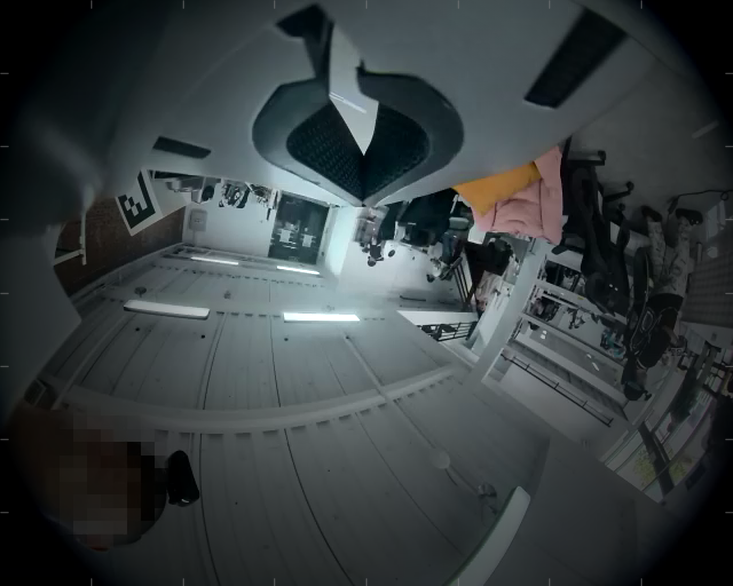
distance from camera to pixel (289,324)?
Approx. 2.84 m
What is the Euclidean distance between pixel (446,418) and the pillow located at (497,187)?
Approx. 2.44 m
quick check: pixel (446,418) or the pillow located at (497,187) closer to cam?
The pillow located at (497,187)
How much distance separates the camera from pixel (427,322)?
Approx. 5.28 m
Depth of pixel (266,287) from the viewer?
Approx. 3.91 m
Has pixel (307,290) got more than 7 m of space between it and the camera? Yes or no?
No
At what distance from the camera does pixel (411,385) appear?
Approx. 2.03 m
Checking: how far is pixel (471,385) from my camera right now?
Approx. 2.36 m
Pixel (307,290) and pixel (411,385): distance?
Approx. 3.59 m
